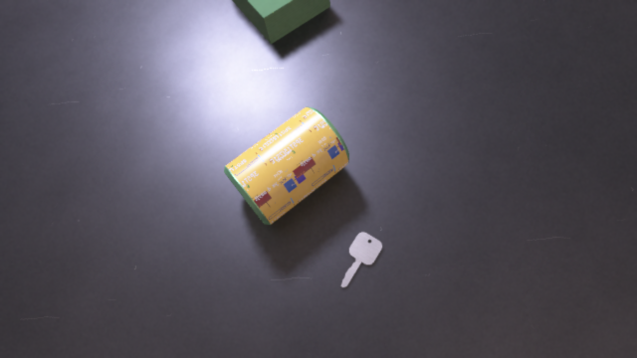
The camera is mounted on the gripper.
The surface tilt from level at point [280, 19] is 90 degrees.
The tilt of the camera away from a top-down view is 22 degrees.
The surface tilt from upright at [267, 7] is 90 degrees.
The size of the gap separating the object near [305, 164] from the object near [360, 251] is 63 mm.
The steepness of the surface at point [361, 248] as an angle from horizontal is 0 degrees.
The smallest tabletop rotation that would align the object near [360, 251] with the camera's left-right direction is 57 degrees.
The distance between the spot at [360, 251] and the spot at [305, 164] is 107 mm.
